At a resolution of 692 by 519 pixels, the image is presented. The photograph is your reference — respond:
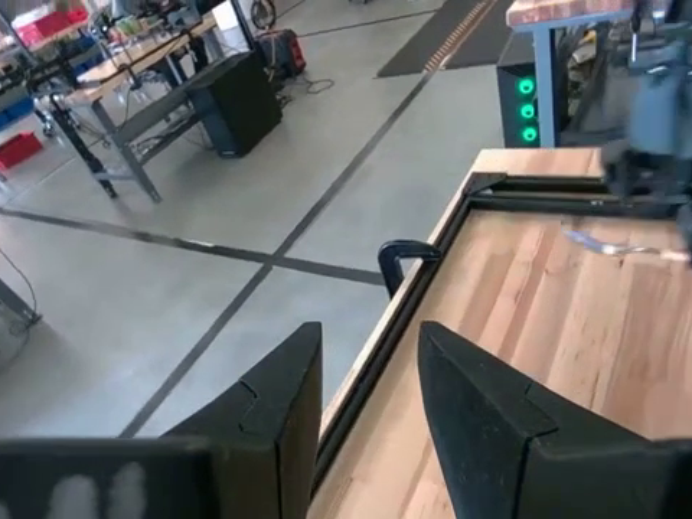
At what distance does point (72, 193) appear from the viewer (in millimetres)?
4097

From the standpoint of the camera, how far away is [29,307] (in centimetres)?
265.7

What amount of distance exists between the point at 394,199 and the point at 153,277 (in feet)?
4.700

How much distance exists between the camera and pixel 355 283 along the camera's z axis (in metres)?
2.088

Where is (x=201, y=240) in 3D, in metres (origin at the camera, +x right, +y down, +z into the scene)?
(-0.881, -0.118, 2.809)

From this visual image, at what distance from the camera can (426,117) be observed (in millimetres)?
3173

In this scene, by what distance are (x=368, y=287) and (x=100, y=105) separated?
2.407 m

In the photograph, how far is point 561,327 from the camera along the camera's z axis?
56.7 cm

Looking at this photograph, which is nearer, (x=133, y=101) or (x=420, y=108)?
(x=420, y=108)

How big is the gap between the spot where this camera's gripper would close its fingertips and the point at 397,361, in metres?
0.508

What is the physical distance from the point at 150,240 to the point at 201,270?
0.685 metres

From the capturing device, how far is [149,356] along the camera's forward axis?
2125 mm

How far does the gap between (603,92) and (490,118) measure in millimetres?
754

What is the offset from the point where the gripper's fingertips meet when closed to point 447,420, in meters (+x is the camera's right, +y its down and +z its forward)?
(0.012, 0.010, -0.023)

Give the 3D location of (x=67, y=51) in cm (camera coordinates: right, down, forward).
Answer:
(-202.2, -150.9, 330.1)

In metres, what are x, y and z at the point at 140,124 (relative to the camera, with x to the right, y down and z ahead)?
(-1.504, -0.986, 3.362)

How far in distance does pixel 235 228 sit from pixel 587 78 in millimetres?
2038

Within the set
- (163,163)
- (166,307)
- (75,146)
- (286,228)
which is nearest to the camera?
(166,307)

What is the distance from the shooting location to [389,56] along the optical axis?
4.336 meters

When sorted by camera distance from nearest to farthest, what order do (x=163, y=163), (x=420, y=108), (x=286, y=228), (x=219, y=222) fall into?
(x=286, y=228)
(x=219, y=222)
(x=420, y=108)
(x=163, y=163)

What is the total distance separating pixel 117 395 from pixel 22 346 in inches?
37.08

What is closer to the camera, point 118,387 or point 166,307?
point 118,387

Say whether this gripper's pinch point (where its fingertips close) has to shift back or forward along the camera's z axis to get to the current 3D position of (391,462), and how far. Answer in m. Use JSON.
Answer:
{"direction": "forward", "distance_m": 0.395}

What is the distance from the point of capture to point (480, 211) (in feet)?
2.564

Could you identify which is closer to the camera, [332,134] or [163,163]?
[332,134]

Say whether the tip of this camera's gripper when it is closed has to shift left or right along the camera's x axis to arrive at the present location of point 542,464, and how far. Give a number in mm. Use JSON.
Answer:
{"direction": "right", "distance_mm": 17}

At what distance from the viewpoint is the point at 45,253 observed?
131.35 inches
